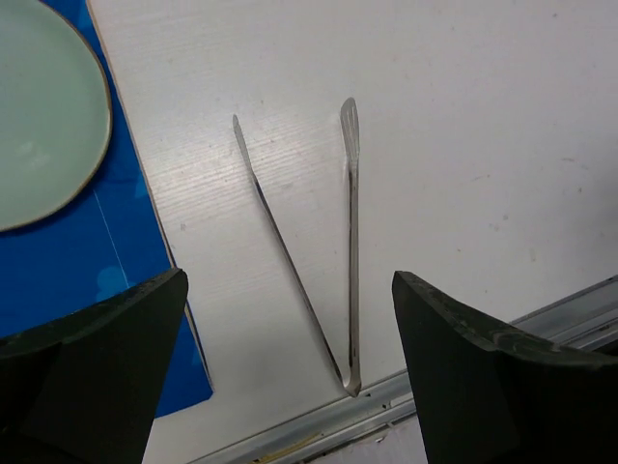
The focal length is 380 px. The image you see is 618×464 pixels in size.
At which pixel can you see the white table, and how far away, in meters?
[483, 145], 0.397 meters

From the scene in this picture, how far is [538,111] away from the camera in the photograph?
409mm

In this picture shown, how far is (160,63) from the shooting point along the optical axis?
34.0 centimetres

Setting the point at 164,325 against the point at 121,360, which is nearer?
the point at 121,360

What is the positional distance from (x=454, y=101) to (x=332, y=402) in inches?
12.88

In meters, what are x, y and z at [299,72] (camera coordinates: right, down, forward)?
(-0.002, -0.156, 0.363)

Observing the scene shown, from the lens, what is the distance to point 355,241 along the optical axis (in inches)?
14.56

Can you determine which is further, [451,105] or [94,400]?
[451,105]

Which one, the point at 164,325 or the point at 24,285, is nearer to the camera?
the point at 164,325

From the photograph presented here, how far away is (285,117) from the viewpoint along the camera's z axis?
360mm

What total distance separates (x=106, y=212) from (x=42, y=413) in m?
0.29

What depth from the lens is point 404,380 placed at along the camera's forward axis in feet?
1.24

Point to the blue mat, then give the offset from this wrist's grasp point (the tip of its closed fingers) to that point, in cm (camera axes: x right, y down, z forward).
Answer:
[86,271], offset (-18.0, 1.4, 17.5)

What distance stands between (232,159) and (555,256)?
35.8 centimetres

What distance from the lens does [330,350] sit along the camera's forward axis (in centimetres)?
36.3

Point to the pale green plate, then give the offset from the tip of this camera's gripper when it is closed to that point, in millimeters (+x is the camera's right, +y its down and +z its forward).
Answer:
(39, 117), offset (-214, -115, 164)

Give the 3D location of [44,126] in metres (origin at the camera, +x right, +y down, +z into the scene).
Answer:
(-0.215, -0.092, 0.314)

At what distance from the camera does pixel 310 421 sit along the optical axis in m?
0.36

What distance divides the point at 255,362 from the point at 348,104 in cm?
26.2

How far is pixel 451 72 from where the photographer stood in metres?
0.39
